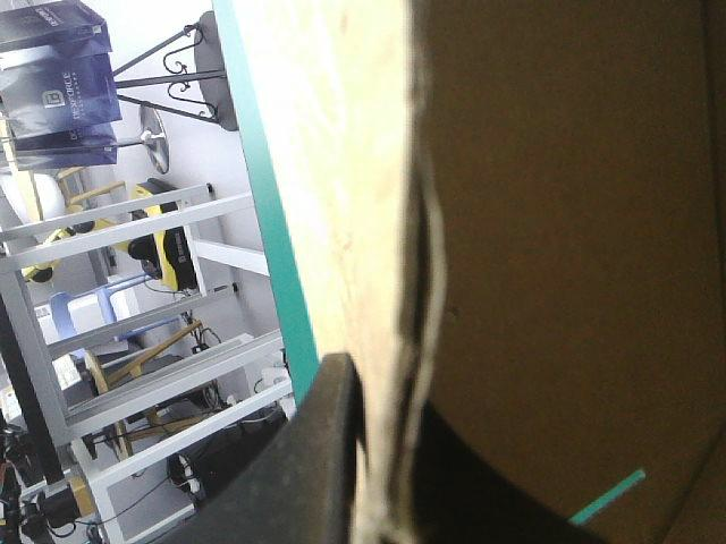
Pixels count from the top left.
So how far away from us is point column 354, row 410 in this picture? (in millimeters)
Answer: around 97 millimeters
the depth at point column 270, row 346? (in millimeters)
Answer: around 3486 millimeters
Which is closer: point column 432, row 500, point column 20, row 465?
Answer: point column 432, row 500
